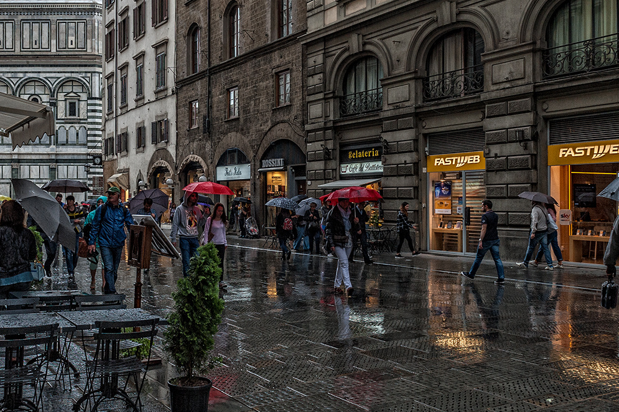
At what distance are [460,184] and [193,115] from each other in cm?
1902

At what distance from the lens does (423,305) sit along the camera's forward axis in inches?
457

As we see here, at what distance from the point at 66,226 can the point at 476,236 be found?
13361mm

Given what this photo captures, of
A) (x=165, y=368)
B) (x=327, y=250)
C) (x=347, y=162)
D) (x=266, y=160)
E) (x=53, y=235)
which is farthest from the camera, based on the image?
(x=266, y=160)

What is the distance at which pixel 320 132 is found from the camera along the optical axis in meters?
25.5

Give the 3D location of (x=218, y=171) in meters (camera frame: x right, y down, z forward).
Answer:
(-4.38, -1.65, 33.40)

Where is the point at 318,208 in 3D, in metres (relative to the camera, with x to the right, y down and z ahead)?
(0.28, 0.06, 22.43)

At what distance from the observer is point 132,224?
10.9 m

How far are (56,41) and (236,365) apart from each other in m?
59.9

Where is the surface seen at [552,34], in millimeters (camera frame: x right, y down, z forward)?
(6090, -4309, 17925)

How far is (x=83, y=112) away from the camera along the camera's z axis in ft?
203

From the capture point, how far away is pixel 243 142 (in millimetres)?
30907

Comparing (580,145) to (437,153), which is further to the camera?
(437,153)

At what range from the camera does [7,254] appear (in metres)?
7.43

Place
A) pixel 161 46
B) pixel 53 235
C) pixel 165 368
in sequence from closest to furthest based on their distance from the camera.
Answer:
pixel 165 368
pixel 53 235
pixel 161 46

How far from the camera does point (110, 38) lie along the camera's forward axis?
1912 inches

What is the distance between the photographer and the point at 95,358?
5754 millimetres

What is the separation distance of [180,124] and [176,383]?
32622mm

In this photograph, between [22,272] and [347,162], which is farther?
[347,162]

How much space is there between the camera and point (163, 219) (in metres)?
41.8

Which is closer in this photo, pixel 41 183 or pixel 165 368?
pixel 165 368

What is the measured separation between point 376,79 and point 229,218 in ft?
35.6

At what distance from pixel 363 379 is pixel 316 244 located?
52.6 ft
